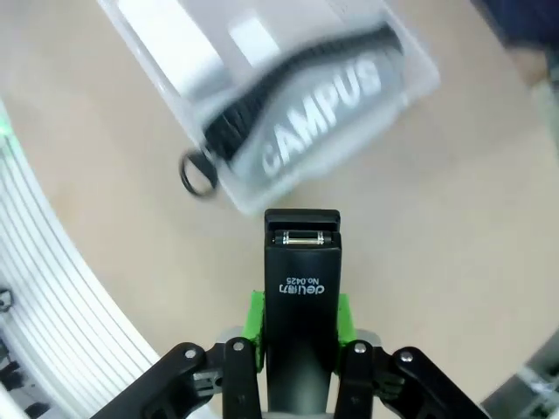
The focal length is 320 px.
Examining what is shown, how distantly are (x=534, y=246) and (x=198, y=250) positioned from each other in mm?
387

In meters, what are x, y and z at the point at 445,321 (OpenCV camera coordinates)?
(0.191, 0.114, 0.310)

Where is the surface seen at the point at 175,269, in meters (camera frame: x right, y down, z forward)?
(-0.109, 0.055, 0.337)

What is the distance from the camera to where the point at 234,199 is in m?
0.319

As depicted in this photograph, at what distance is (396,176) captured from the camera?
298mm

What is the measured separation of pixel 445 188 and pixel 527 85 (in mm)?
175

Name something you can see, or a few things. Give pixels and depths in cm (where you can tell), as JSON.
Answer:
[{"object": "black strap", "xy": [254, 113]}, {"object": "grey pouch", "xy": [349, 105]}, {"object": "black stapler", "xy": [301, 263], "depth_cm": 10.8}]

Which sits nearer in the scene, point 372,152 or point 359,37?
point 359,37

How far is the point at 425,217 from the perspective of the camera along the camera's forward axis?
0.981 ft

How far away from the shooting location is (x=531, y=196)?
277mm

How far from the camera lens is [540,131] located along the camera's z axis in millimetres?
264

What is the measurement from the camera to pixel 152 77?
318mm

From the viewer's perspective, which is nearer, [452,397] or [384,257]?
[452,397]

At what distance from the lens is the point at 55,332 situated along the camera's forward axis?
56.3cm

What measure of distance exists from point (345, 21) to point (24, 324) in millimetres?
857

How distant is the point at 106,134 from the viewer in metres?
0.330

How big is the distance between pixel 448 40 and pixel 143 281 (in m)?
0.436
